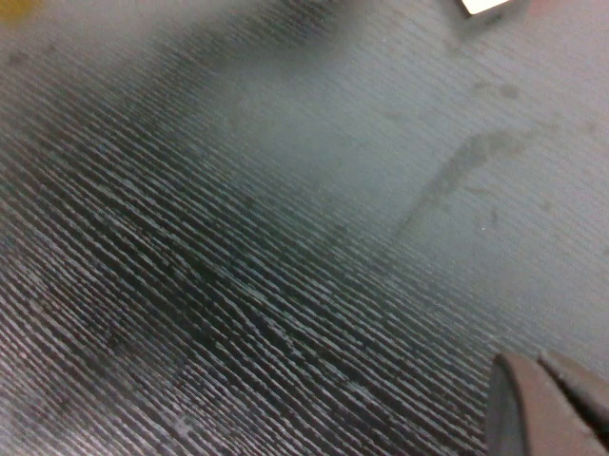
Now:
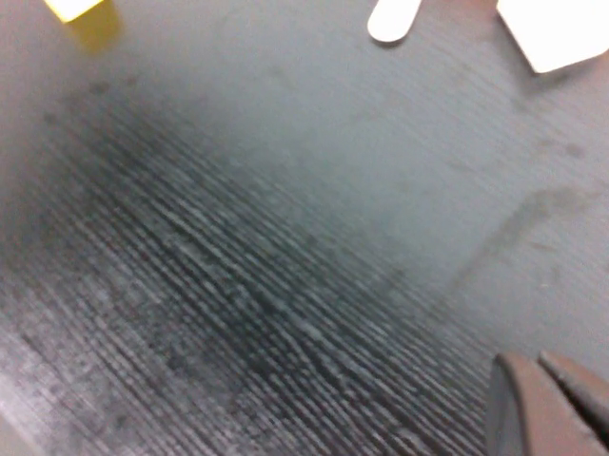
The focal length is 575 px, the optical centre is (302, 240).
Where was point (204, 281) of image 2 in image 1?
[141, 254]
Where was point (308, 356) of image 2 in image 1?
[253, 321]
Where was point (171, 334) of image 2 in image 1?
[111, 312]
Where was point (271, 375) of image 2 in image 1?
[216, 344]
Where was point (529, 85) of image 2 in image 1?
[462, 27]
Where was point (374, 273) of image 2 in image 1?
[315, 231]
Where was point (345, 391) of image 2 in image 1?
[292, 352]
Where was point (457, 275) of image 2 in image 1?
[398, 227]
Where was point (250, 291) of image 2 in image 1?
[190, 260]
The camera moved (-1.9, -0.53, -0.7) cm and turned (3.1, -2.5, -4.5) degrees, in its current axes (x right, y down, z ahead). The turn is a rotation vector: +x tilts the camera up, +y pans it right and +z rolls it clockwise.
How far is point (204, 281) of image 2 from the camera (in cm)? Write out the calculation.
Same point in image 1: (141, 254)
Lens distortion: small
Corrected for the turn = (141, 254) rotated by (-3.1, 2.5, 4.5) degrees = (166, 273)
Parallax in x = 166 - 204 = -38 px
Pixels from centre = 166 - 302 = -136 px
Depth = (focal length · move right - pixels from centre · move ahead) / parallax = (575 · (-1.9) - (-136) · (-0.7)) / (-38) = (-1092.5 - 95.2) / (-38) = -1187.7 / (-38) = 31.3 cm
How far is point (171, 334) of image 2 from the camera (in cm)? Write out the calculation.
Same point in image 1: (111, 312)
Lens distortion: small
Corrected for the turn = (111, 312) rotated by (-3.1, 2.5, 4.5) degrees = (131, 328)
Parallax in x = 131 - 171 = -40 px
Pixels from centre = 131 - 302 = -171 px
Depth = (focal length · move right - pixels from centre · move ahead) / parallax = (575 · (-1.9) - (-171) · (-0.7)) / (-40) = (-1092.5 - 119.7) / (-40) = -1212.2 / (-40) = 30.3 cm
